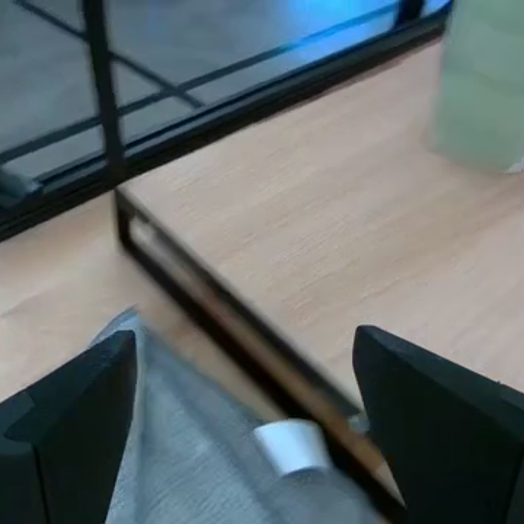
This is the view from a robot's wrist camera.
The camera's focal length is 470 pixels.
Prompt: Can you tell me if the pale green ceramic mug @ (x=523, y=73) is right or left of the grey folded cloth @ (x=195, y=451) in this shot?
Response: right

Prompt: The grey folded cloth @ (x=195, y=451) is where the light wooden shelf board @ (x=355, y=219) has to end up. Which way does it move, left or right?
Response: left

Prompt: Which way does the light wooden shelf board @ (x=355, y=219) have to go in the picture to reach the pale green ceramic mug @ (x=523, y=73)? Up or down?
Response: up

Prompt: Will the fingertips stop short of the light wooden shelf board @ (x=355, y=219) if the gripper is pushed forward 0.2 m? Reply YES or NO.
Response: NO.

Prompt: To place the pale green ceramic mug @ (x=523, y=73) at the grey folded cloth @ (x=195, y=451), would a person move it down or up in the picture?
Response: down

